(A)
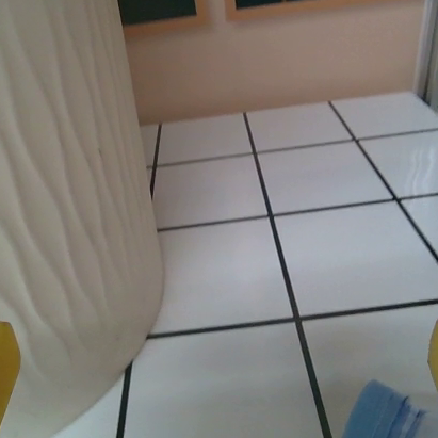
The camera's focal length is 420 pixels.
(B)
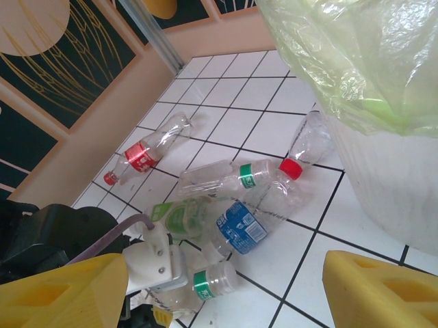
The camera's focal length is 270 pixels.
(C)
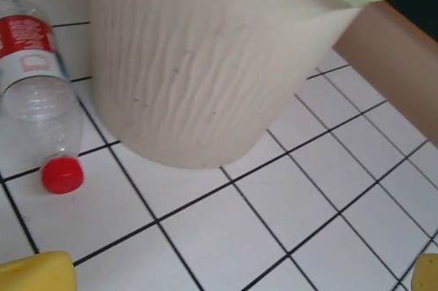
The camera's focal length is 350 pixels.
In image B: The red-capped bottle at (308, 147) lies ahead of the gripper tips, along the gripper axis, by 35 centimeters.
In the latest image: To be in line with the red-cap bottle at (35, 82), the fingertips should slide 19 centimeters left.
